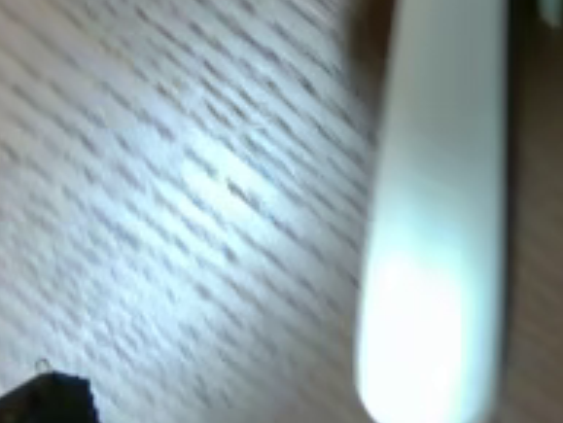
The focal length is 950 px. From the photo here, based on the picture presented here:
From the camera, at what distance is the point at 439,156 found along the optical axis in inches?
5.64

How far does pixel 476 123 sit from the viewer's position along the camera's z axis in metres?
0.140

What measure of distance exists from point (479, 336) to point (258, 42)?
0.193ft

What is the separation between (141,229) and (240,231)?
16mm

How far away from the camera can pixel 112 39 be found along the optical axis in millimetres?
150

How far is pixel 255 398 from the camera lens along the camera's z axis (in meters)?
0.171

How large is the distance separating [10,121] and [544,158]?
0.084 metres

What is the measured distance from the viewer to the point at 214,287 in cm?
16.4

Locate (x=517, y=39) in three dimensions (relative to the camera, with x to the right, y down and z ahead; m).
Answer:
(0.035, -0.025, 0.135)

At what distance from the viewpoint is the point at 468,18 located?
0.134 m

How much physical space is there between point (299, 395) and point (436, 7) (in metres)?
0.072

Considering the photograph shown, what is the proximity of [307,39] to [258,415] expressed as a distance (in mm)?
68

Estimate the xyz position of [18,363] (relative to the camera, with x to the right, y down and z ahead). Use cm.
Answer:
(-4.4, 2.5, 17.9)

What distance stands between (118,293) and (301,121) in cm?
4.5

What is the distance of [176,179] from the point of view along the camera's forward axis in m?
0.157

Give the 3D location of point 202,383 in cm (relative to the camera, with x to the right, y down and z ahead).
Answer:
(-1.2, 2.9, 17.2)

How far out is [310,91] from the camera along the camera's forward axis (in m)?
0.146

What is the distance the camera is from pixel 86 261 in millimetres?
167
